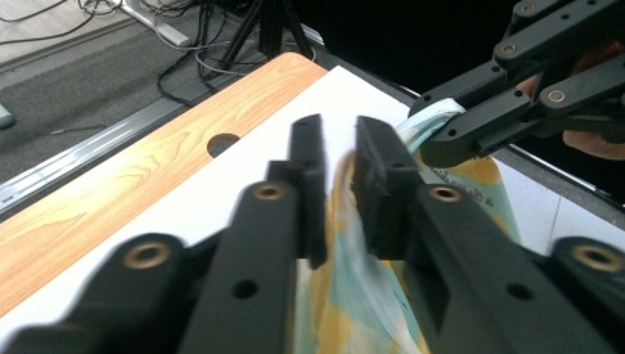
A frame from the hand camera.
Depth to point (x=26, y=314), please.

276 millimetres

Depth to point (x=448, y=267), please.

62 millimetres

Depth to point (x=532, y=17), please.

143 millimetres

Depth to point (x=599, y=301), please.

55 millimetres

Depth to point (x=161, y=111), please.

1269 millimetres

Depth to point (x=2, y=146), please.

1061 millimetres

